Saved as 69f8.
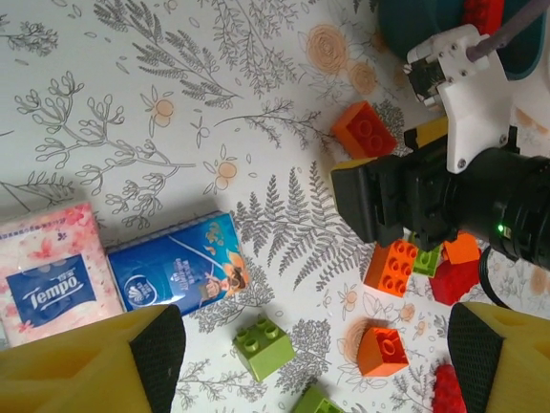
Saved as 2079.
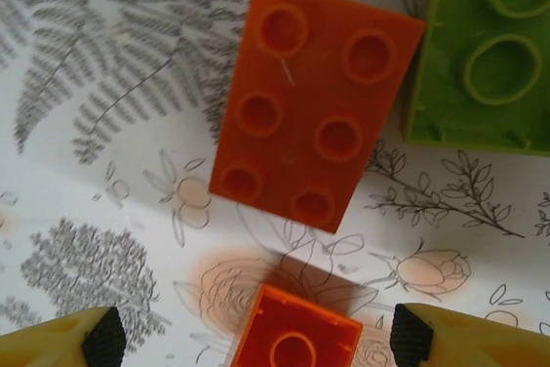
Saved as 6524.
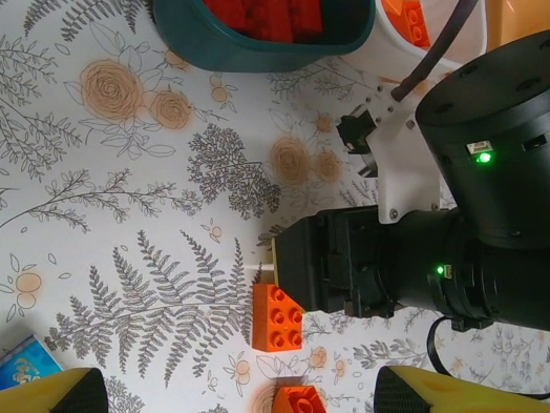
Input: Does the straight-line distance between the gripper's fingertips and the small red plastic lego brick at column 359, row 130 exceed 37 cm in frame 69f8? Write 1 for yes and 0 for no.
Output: 0
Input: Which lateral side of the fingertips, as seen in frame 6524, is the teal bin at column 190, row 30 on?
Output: Left.
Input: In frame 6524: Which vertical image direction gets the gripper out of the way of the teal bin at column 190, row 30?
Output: Down.
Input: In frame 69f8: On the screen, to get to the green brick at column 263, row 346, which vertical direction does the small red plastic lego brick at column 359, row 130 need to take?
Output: Down.
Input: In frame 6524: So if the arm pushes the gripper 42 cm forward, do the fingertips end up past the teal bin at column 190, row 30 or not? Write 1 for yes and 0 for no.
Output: 1
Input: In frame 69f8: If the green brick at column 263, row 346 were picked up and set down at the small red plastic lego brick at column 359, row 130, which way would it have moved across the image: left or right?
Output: Right.
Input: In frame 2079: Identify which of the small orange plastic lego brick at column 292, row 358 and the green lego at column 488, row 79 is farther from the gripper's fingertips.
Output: The green lego.
